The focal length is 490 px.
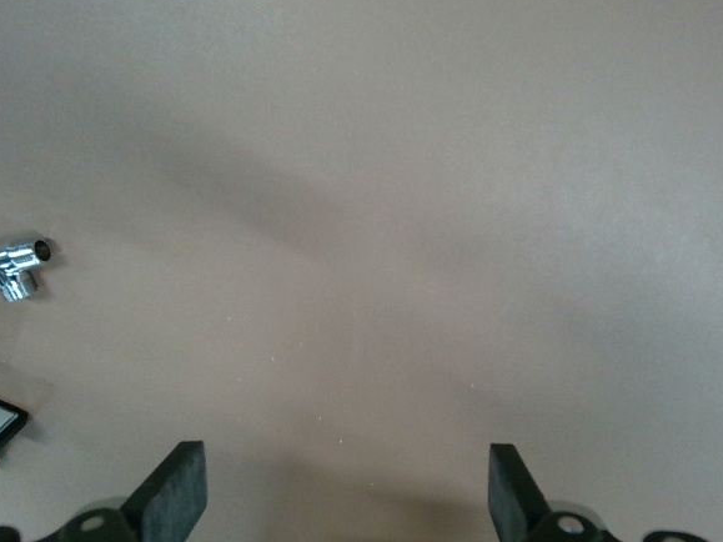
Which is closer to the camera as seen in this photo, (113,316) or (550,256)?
(550,256)

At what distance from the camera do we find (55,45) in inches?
11.55

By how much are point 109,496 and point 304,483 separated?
162 mm

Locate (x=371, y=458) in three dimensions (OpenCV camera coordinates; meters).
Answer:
(0.008, 0.147, 0.374)

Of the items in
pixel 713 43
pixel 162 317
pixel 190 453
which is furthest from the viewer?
pixel 162 317

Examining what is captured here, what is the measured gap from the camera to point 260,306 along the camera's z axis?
0.338 meters

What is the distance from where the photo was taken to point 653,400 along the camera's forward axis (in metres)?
0.348

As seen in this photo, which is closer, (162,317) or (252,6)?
(252,6)

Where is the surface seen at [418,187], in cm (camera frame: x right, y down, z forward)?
(3.7, -5.3, 30.9)

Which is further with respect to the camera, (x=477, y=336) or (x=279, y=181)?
(x=477, y=336)

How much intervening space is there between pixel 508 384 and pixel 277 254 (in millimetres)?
190

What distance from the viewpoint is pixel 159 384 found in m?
0.360

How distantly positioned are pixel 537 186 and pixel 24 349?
37.8 cm

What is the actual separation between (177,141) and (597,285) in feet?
0.951

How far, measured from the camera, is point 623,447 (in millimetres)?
362

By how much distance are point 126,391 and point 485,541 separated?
0.315 meters

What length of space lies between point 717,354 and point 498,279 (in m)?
0.172

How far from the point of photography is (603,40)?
27.9 cm

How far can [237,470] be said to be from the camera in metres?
0.382

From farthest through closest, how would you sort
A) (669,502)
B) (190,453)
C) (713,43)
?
1. (669,502)
2. (713,43)
3. (190,453)

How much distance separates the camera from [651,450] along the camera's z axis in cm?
36.2

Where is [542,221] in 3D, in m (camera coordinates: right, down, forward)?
(0.118, -0.032, 0.312)

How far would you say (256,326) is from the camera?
0.343 m
